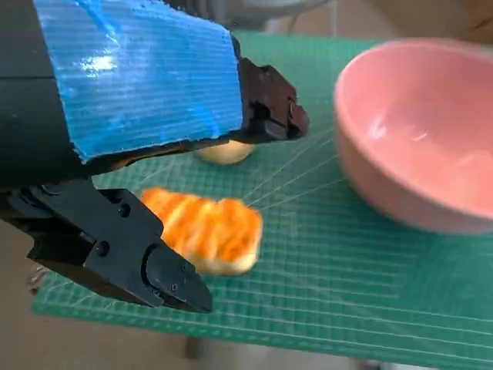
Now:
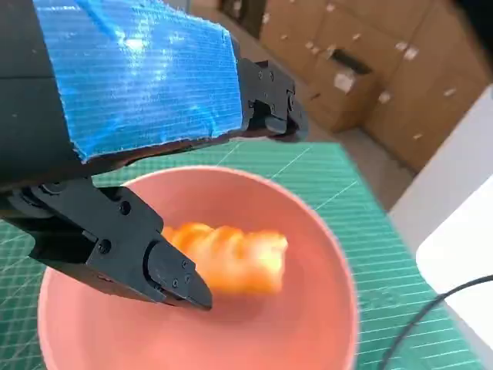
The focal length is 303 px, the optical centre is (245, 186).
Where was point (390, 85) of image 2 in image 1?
out of view
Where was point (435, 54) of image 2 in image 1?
out of view
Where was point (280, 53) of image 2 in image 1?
out of view
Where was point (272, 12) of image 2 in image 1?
out of view
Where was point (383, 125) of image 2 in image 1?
out of view
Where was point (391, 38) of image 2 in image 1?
out of view
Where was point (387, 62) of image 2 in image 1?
out of view
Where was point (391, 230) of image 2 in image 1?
out of view
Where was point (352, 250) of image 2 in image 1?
out of view
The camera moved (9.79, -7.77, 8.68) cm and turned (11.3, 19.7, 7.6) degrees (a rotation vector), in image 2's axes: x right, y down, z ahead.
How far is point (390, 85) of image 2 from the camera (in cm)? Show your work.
Match in image 1: out of view, so can't triangulate
Depth by eye ≈ 168.7 cm
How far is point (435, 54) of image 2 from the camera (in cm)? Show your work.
Match in image 1: out of view, so can't triangulate
Depth by eye ≈ 146.1 cm
